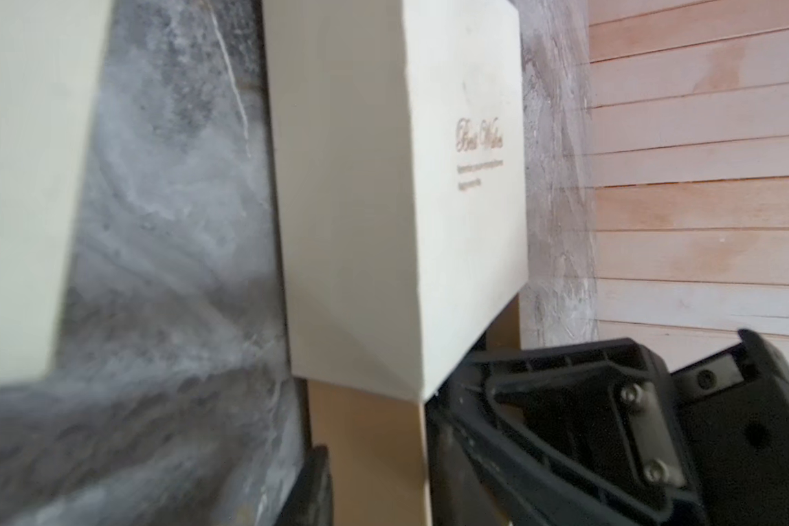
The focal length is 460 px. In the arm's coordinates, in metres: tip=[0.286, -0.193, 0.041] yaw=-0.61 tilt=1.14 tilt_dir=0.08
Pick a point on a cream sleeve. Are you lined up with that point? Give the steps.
Cream sleeve: at (381, 174)
Going straight down, the gripper lands at: (384, 458)
Error right in the picture ~ -0.008 m
Error up in the picture ~ 0.053 m
Picture right, in the arm's axes = (cos(yaw), sin(yaw)) = (cos(-0.61), sin(-0.61)) = (0.820, -0.573)
Picture up, in the arm's axes = (-sin(yaw), cos(yaw)) = (0.573, 0.820)
Move = error right * picture right + error up * picture up = -0.008 * (0.820, -0.573) + 0.053 * (0.573, 0.820) = (0.024, 0.048) m
Target = tip + move = (0.286, -0.193) + (0.024, 0.048) = (0.310, -0.145) m
Distance to move = sqrt(0.024**2 + 0.048**2) = 0.054 m
Lined up (within 0.02 m)? 0.054 >= 0.02, so no
